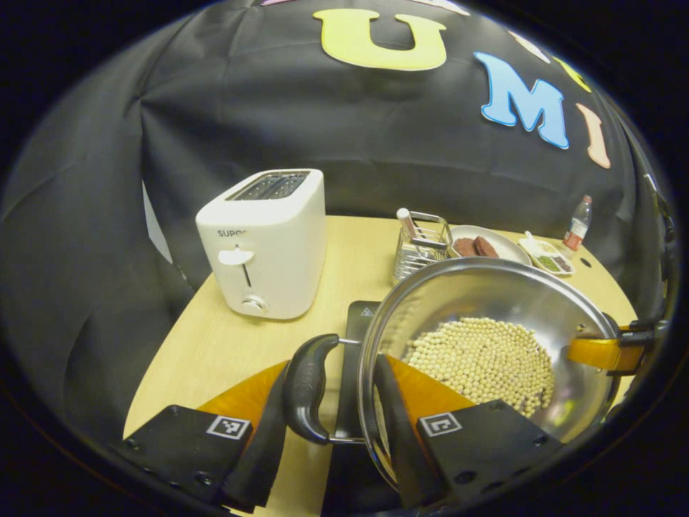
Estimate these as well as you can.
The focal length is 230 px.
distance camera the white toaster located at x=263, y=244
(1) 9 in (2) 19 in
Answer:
(1)
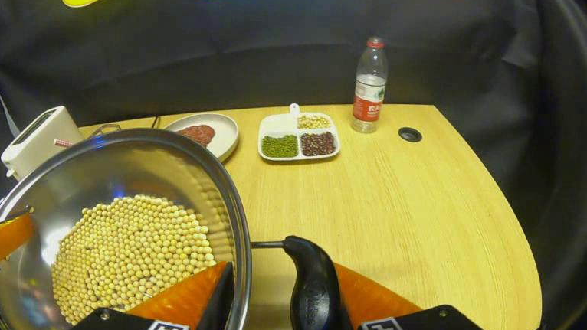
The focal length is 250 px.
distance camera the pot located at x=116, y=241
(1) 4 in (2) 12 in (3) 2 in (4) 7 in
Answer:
(4)
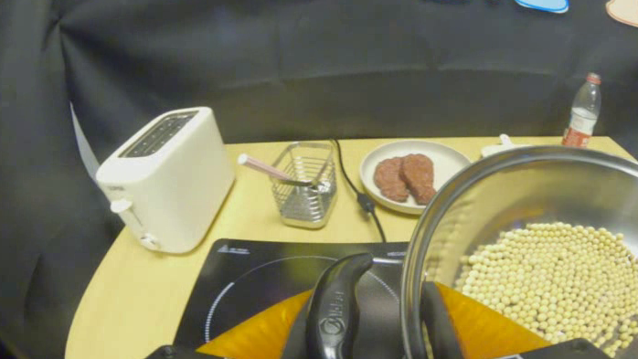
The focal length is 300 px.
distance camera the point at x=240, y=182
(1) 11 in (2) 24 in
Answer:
(2)
